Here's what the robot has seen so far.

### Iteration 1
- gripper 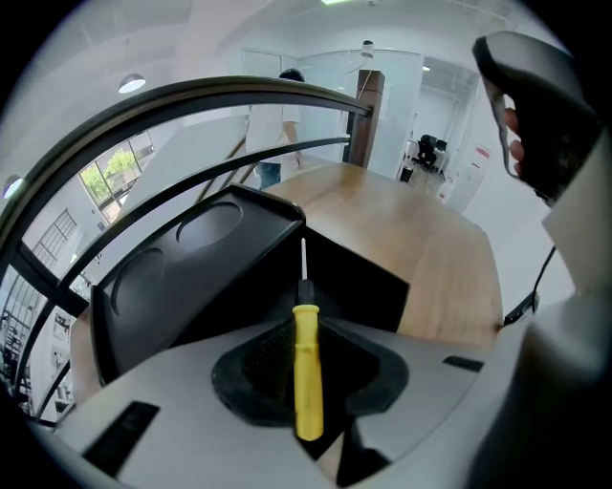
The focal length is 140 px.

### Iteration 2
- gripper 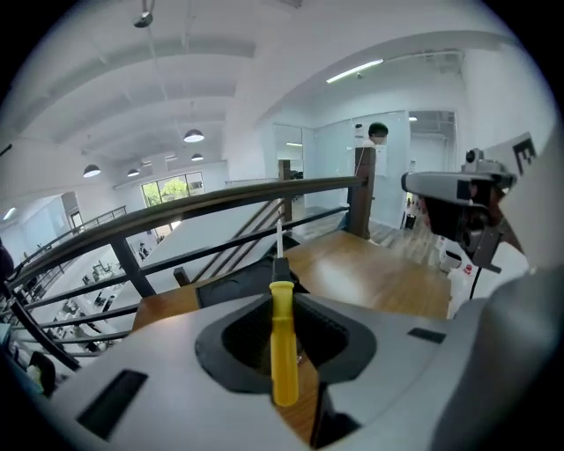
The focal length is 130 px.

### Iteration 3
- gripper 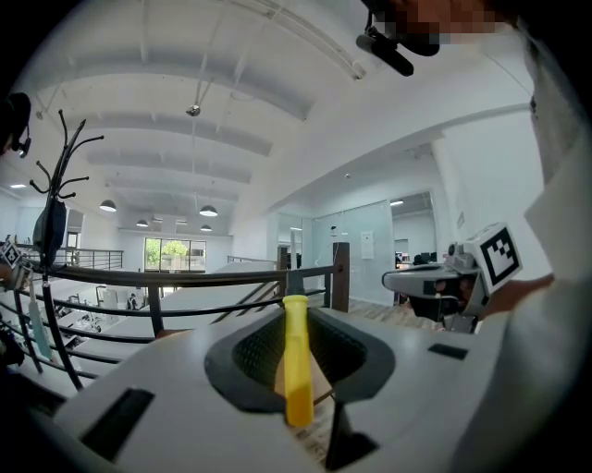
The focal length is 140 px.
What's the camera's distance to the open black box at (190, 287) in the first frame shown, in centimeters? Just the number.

10.5

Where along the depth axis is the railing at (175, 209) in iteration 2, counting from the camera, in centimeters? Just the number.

41.3

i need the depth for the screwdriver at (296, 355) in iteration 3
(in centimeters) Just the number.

9.0

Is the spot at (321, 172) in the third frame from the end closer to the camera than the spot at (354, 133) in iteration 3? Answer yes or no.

Yes

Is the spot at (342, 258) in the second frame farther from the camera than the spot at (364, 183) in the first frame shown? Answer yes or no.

Yes

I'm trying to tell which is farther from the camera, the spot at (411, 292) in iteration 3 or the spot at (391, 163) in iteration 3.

spot at (391, 163) in iteration 3

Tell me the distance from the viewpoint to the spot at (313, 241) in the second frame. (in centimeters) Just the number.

66.7

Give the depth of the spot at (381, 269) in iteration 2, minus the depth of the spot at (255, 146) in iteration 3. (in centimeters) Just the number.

-274.0

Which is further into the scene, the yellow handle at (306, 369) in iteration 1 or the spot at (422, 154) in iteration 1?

spot at (422, 154) in iteration 1

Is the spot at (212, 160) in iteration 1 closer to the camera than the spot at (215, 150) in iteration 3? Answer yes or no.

Yes

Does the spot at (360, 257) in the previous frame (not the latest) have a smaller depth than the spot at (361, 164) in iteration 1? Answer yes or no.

Yes

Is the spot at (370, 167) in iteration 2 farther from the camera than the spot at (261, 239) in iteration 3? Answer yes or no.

No

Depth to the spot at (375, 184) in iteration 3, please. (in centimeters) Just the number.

300.3

